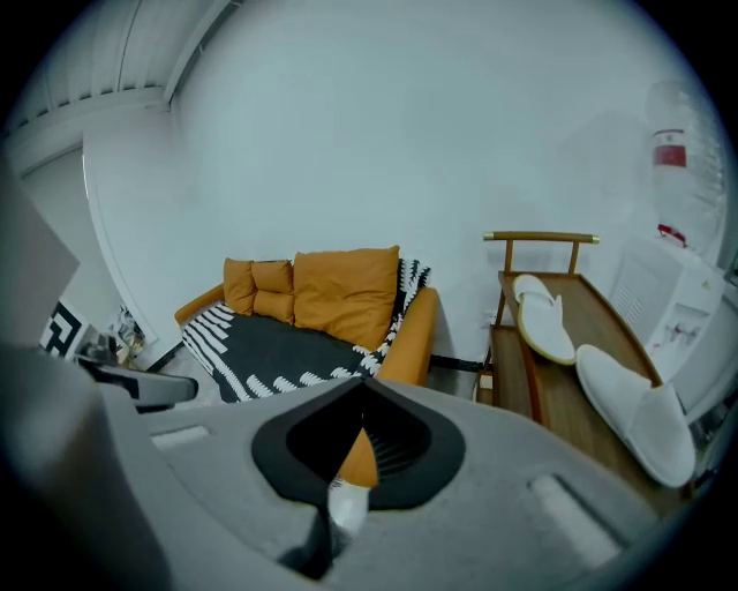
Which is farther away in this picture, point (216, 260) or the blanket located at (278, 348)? Point (216, 260) is the farther one.
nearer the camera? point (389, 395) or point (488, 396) Looks like point (389, 395).
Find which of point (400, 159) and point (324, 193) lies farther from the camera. Farther: point (324, 193)
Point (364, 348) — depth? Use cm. It's roughly 63.1 cm from the lens.
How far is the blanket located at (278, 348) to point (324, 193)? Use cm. About 71.8 cm apart.
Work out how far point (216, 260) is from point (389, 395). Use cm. Approximately 213.4 cm.
